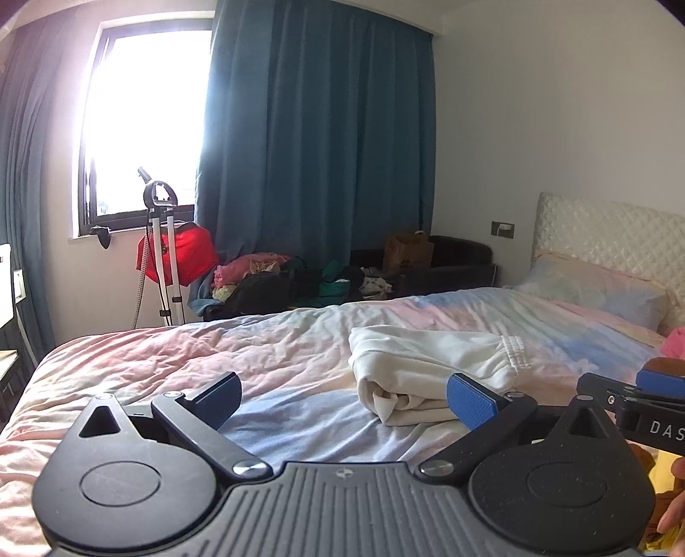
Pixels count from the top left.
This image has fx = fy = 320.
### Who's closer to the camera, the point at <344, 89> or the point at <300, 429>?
the point at <300, 429>

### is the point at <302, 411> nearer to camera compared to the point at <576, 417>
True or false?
false

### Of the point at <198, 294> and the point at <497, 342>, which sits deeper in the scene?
the point at <198, 294>

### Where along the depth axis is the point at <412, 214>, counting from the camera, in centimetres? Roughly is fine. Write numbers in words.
two hundred sixteen centimetres

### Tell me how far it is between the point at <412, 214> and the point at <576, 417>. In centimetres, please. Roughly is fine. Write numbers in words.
two hundred twenty-two centimetres

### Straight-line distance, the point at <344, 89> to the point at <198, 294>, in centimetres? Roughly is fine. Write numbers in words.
one hundred fifty-one centimetres

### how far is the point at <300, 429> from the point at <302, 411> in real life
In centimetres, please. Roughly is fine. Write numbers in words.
five centimetres

